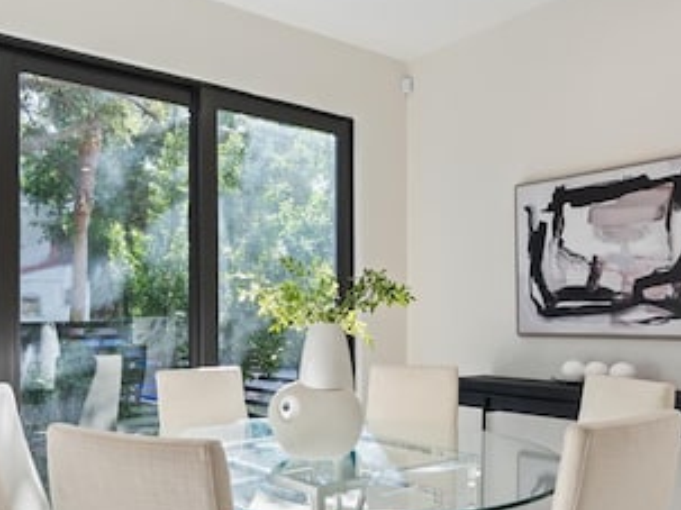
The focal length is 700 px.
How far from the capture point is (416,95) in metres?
4.57

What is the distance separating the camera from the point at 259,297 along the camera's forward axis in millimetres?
2137

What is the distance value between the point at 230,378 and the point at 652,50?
245 cm

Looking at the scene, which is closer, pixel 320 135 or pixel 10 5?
pixel 10 5

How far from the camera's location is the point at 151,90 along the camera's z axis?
3464 millimetres

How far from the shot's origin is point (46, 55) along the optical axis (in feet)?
10.2

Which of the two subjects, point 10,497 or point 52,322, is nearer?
point 10,497

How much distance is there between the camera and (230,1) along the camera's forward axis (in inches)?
145

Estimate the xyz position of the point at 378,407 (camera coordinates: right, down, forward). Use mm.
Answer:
(158, 667, 3007)

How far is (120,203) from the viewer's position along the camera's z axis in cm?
331

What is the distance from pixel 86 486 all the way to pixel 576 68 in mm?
3310

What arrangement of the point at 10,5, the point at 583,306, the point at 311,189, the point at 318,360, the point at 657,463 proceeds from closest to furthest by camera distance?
the point at 657,463
the point at 318,360
the point at 10,5
the point at 583,306
the point at 311,189

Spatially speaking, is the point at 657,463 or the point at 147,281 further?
the point at 147,281

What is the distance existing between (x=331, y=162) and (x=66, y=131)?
1.66m

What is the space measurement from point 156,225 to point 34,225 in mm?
605

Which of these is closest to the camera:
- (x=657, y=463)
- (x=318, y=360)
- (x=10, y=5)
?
(x=657, y=463)

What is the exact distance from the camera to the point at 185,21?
11.6 ft

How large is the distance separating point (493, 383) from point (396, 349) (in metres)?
0.93

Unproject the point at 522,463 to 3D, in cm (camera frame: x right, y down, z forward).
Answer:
(57, 67, 222)

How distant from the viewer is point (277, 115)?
400 cm

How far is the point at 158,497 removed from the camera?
1.13 m

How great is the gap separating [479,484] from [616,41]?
2505 millimetres

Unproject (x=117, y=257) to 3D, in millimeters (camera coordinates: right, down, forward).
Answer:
(-1068, 14, 3271)
